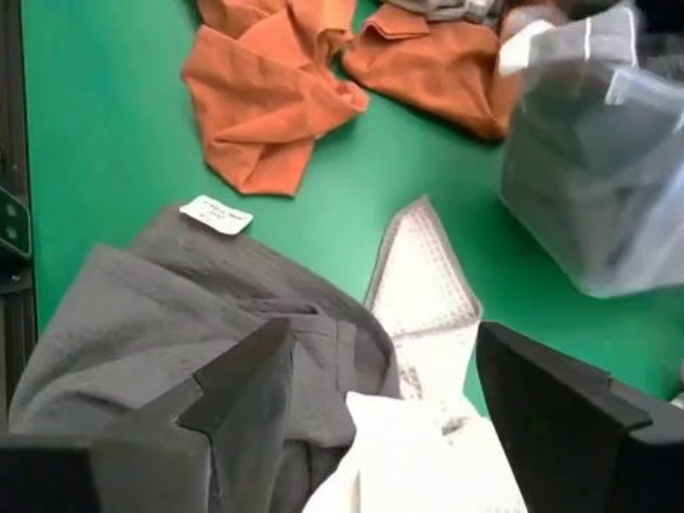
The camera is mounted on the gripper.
Q: What direction, left or right, puts the gripper in line with the tipped bin at (637, 157)?
A: To line up with the tipped bin at (637, 157), the gripper must shift right.
Q: Along the line the hand is pointing, how far ahead of the fingertips does the small white cloth at (425, 308) lie?
A: Counting only the direction the gripper points, the small white cloth at (425, 308) is ahead of the jaw tips by 9 in.
Q: left or right for the small white cloth at (425, 308)
A: The side of the gripper that the small white cloth at (425, 308) is on is the right.
Q: How far ahead of the fingertips, along the approach axis, is the tipped bin at (637, 157)?
A: The approach depth from the fingertips to the tipped bin at (637, 157) is about 6 in.
